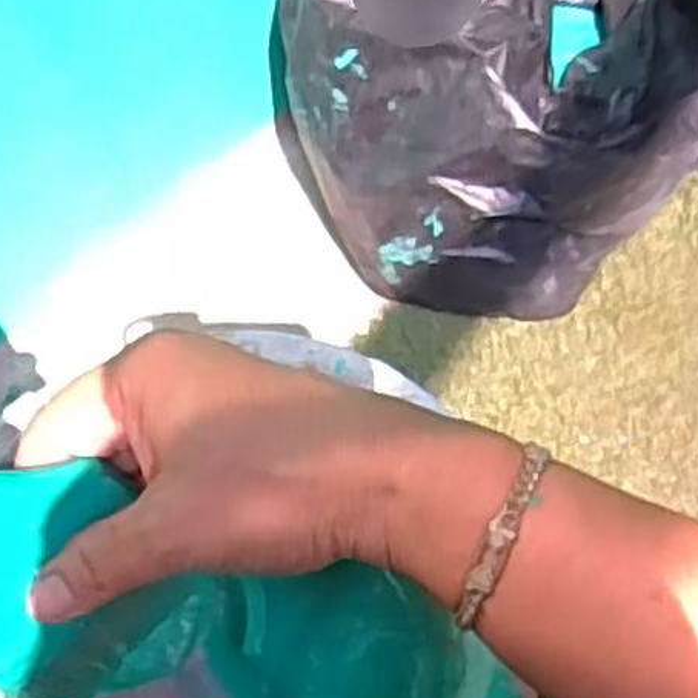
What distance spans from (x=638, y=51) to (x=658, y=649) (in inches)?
19.26

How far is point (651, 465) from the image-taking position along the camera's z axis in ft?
2.084

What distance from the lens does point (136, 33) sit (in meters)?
0.644

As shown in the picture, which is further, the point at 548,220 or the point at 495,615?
the point at 548,220

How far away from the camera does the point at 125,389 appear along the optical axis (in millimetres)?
307

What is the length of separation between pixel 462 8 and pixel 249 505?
16.98 inches

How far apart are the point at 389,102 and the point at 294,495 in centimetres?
38.1

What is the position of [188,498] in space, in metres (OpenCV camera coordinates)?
(-0.042, 0.040, 0.284)

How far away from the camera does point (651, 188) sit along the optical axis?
0.653 m

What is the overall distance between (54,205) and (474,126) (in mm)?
265

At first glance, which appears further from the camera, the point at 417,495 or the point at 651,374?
the point at 651,374

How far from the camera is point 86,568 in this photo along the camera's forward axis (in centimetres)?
30.9

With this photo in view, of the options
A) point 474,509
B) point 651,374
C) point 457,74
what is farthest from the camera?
point 651,374

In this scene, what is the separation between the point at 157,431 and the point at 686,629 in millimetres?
145

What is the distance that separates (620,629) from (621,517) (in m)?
0.029

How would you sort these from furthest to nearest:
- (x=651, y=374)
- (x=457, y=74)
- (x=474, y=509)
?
(x=651, y=374) → (x=457, y=74) → (x=474, y=509)

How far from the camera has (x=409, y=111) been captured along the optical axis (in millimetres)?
613

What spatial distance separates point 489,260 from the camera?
2.104 ft

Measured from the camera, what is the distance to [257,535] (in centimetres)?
28.5

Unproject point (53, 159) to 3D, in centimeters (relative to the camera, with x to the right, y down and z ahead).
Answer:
(-17.5, -11.1, 65.7)

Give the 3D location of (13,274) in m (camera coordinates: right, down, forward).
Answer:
(-0.208, -0.045, 0.681)

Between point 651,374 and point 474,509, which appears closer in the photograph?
point 474,509

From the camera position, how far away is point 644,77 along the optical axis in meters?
0.646
